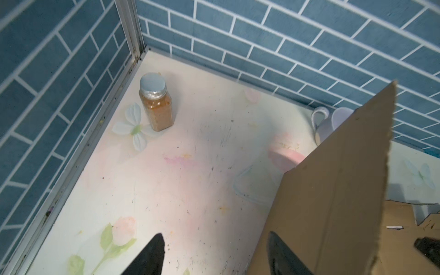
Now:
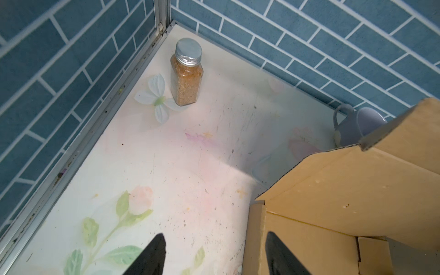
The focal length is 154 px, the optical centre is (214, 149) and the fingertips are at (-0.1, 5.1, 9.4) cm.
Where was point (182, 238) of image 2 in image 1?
[167, 263]
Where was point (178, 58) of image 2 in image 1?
[143, 93]
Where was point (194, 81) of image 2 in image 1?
[164, 109]
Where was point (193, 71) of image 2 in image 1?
[161, 101]
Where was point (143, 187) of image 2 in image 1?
[126, 217]
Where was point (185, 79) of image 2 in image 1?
[154, 110]
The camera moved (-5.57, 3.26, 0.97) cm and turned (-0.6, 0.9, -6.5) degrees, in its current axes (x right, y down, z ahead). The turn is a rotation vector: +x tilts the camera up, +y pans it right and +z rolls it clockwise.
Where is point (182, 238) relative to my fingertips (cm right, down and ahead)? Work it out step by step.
Same point in image 1: (167, 263)
Lens distortion: small
With the camera's turn undone = (167, 263) rotated by (0.6, -0.9, 6.5) degrees = (152, 255)
Parallax in x = 152 - 182 = -30 px
Pixels from centre = 152 - 214 = -62 px
Depth = (focal length * move right - pixels from centre * move ahead) / parallax = (154 * (-5.57) - (-62) * 0.97) / (-30) = (-857.78 - (-60.14)) / (-30) = -797.64 / (-30) = 26.6 cm
Right of the camera ~ -5.4 cm
Down from the camera ~ 14.2 cm
Offset = (right, down, depth) - fingertips = (-5.4, 14.2, 26.6) - (-0.1, 5.1, 9.4) = (-5.3, 9.1, 17.2) cm
Is that point where the fingertips would close? no
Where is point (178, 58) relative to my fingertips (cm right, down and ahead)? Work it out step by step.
Same point in image 1: (143, 93)
Lens distortion: small
With the camera's turn undone = (143, 93) rotated by (0.6, -0.9, 6.5) degrees = (147, 83)
Parallax in x = 147 - 178 = -31 px
Pixels from centre = 147 - 214 = -67 px
Depth = (focal length * move right - pixels from centre * move ahead) / parallax = (154 * (-5.57) - (-67) * 0.97) / (-31) = (-857.78 - (-64.99)) / (-31) = -792.79 / (-31) = 25.6 cm
Right of the camera ~ -5.9 cm
Down from the camera ~ -14.2 cm
Offset = (right, down, depth) - fingertips = (-5.9, -14.2, 25.6) - (-0.1, 5.1, 9.4) = (-5.8, -19.3, 16.2) cm
Is that point where the fingertips would close? no
